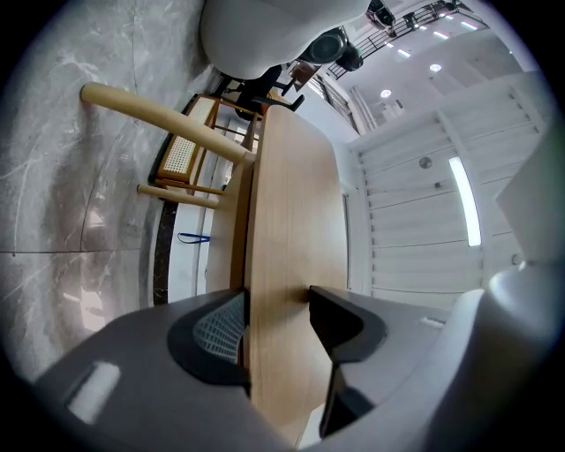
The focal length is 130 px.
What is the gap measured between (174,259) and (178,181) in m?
0.559

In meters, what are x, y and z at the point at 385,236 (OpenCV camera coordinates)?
(1.931, 0.233, 2.079)

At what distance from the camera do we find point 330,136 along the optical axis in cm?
223.0

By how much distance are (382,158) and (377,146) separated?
1.151ft

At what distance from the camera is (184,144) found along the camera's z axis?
533 millimetres

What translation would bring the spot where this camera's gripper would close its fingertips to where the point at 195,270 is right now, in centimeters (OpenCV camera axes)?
(-59.1, 27.2, 69.2)

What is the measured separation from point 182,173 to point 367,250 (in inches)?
106.67

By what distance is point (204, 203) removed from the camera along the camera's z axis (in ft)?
1.600

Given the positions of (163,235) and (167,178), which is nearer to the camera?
(167,178)

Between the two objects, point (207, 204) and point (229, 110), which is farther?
point (229, 110)

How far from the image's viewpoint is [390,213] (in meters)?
2.046

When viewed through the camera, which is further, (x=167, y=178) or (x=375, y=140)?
(x=375, y=140)

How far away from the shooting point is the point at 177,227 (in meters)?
0.797

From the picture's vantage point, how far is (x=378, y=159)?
2320mm

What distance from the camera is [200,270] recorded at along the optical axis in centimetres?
80.5

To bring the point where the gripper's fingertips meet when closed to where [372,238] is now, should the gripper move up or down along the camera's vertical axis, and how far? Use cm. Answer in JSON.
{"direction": "down", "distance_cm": 24.4}

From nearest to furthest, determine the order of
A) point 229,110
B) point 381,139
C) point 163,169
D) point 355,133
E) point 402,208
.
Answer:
1. point 163,169
2. point 229,110
3. point 402,208
4. point 381,139
5. point 355,133

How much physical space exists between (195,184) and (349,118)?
21.452 ft

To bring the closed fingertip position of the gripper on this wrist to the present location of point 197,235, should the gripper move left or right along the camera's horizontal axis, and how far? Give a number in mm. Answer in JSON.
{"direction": "left", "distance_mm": 589}

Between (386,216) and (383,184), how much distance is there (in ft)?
2.189

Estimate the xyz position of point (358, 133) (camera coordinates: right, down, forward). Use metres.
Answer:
(3.156, -3.614, 4.308)

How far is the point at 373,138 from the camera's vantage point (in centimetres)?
218.3

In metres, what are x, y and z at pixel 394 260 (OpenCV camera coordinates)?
(1.990, 0.655, 1.872)

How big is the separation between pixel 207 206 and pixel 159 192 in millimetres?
204

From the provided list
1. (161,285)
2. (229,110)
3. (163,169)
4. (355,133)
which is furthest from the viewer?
(355,133)

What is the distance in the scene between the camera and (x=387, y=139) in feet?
6.893

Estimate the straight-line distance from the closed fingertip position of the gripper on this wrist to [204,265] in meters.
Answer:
0.915
